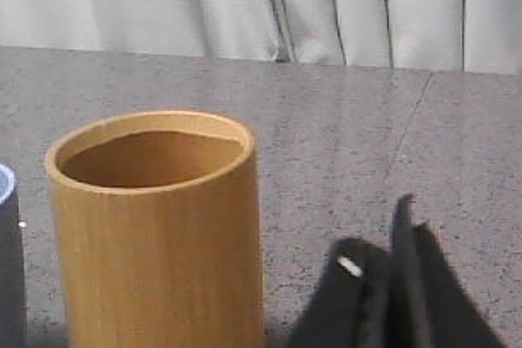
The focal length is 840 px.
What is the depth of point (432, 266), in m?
0.102
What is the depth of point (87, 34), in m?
0.898
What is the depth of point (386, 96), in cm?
75.6
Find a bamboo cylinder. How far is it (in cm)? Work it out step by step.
Pixel: (154, 190)
Edges: (65, 306), (261, 279)
Apparent size = sqrt((261 - 65)^2 + (306 - 279)^2) = 198 px
Physical size: about 7.7 cm
Distance from the camera = focal length * physical size / apparent size = 840 * 7.7 / 198 = 32.7 cm
